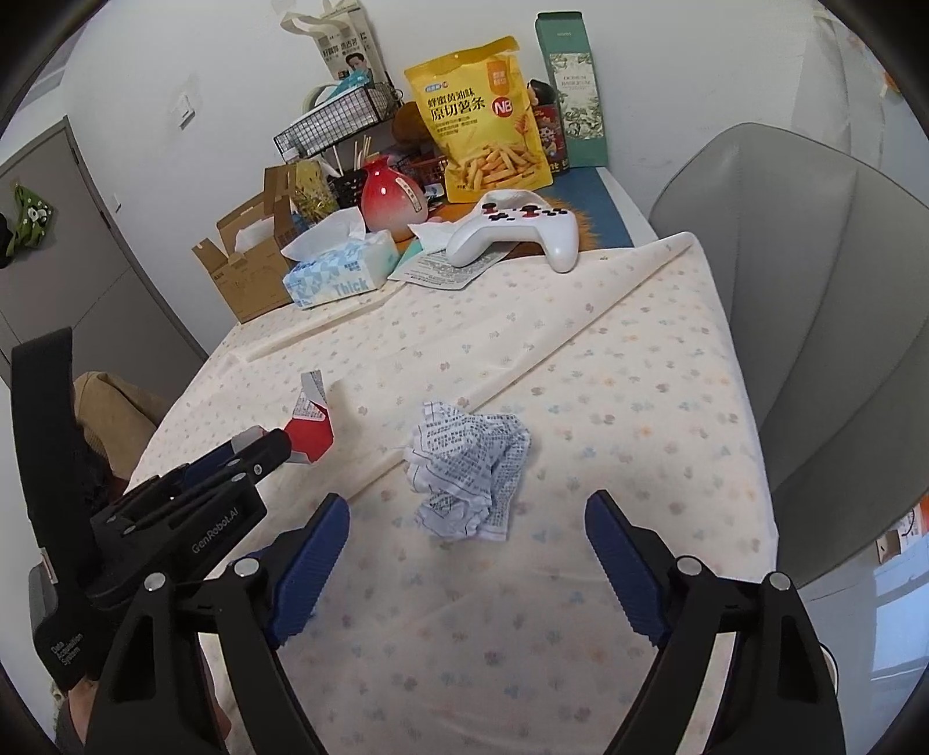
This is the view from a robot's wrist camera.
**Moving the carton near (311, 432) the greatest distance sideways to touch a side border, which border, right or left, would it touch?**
Right

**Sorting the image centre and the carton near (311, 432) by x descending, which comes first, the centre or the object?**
The centre

